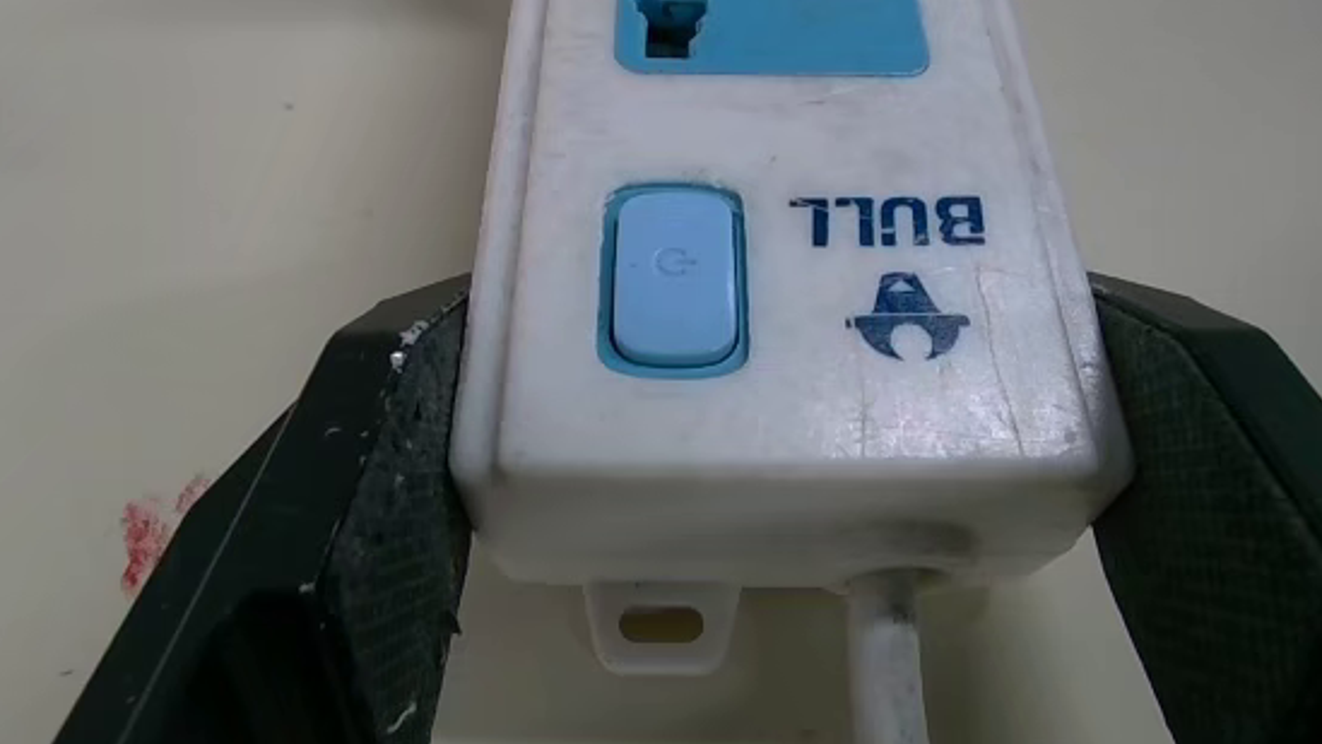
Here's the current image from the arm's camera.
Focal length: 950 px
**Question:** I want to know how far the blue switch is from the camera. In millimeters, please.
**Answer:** 83 mm.

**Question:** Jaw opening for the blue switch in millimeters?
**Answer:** 13 mm.

